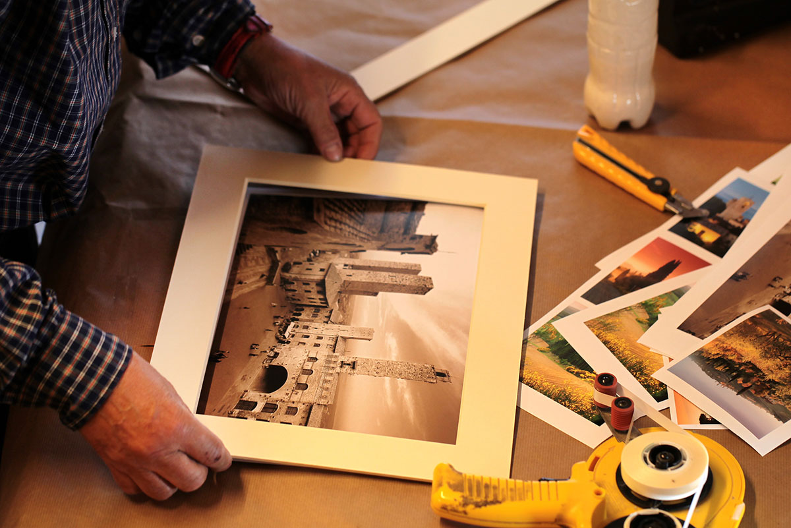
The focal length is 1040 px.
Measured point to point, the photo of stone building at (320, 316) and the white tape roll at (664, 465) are 32 centimetres apart.
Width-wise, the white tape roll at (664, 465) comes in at 6 centimetres.
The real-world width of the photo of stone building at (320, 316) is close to 20 centimetres.
